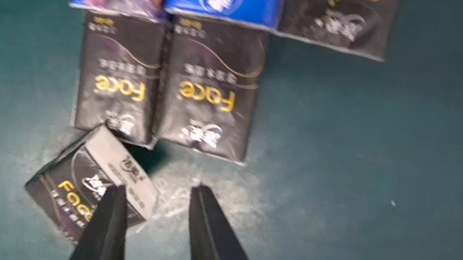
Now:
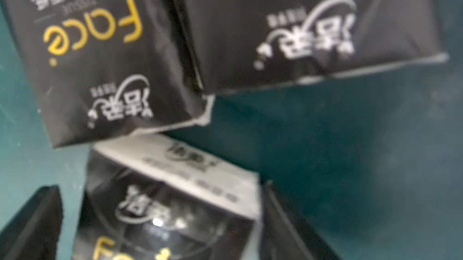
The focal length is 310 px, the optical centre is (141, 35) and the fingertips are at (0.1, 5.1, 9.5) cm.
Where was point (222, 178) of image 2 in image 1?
[142, 190]
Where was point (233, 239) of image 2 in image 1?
[132, 221]
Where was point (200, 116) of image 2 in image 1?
[147, 144]
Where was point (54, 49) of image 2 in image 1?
[99, 86]
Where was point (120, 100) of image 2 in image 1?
[118, 122]
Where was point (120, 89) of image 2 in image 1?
[120, 117]
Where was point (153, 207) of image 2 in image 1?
[102, 188]
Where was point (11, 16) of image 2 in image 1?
[85, 60]
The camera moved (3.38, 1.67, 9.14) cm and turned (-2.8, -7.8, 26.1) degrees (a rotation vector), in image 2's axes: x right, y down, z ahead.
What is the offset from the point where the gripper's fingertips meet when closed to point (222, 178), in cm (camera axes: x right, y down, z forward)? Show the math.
In image 1: (142, 190)
Lens distortion: small, but non-square pixels can throw off triangulation
Estimated depth ≈ 9.0 cm
Right of the camera ≈ 2.3 cm
Down from the camera ≈ 3.9 cm
Offset = (right, down, depth) − fingertips = (2.3, 3.9, 9.0) − (0.1, 5.1, 9.5) = (2.2, -1.2, -0.5) cm
Is that point where the fingertips would close? maybe
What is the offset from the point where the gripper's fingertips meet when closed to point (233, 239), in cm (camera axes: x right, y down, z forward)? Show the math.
In image 1: (132, 221)
Lens distortion: small, but non-square pixels can throw off triangulation
Estimated depth ≈ 8.0 cm
Right of the camera ≈ 2.4 cm
Down from the camera ≈ 4.9 cm
Offset = (right, down, depth) − fingertips = (2.4, 4.9, 8.0) − (0.1, 5.1, 9.5) = (2.3, -0.2, -1.5) cm
Is that point where the fingertips would close? maybe
